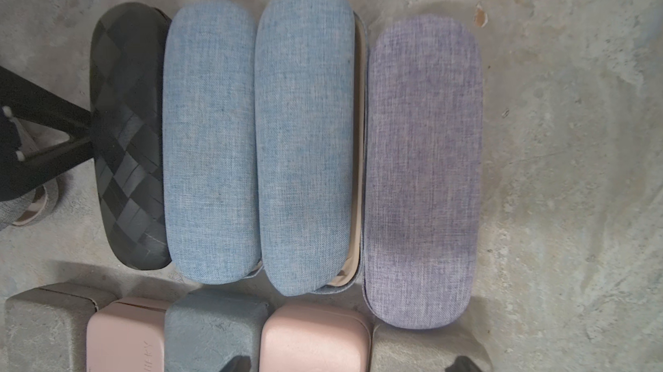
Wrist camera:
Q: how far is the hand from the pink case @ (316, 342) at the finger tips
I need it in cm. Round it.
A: Distance is 8 centimeters.
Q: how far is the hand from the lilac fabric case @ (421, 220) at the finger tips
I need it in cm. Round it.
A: Distance is 8 centimeters.
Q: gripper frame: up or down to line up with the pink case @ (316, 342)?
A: It's down in the gripper's frame.
